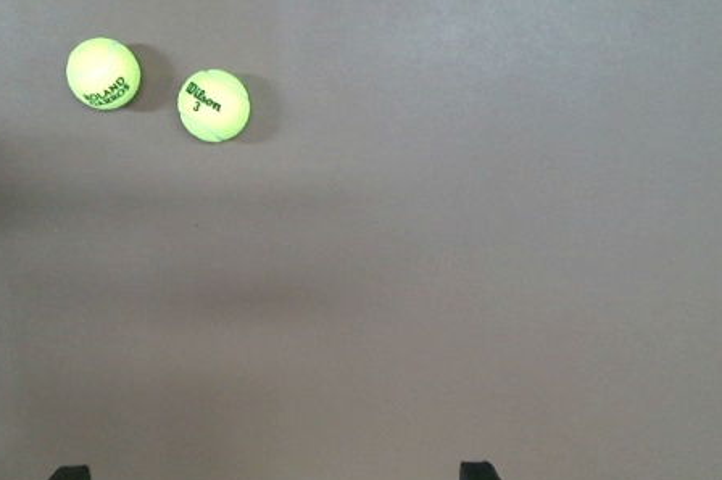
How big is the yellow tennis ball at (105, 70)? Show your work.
Real size: about 6.5 cm
Opposite edges: (80, 97), (127, 49)
Apparent size = sqrt((127 - 80)^2 + (97 - 49)^2) = 67 px
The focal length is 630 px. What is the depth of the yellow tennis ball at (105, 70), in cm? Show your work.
Distance = focal length * real size / apparent size = 630 * 6.5 / 67 = 61.1 cm
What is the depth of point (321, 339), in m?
0.694
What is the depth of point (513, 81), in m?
0.611
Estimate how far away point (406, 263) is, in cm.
66.5
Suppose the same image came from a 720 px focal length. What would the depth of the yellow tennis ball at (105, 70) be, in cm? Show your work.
Distance = focal length * real size / apparent size = 720 * 6.5 / 67 = 69.9 cm
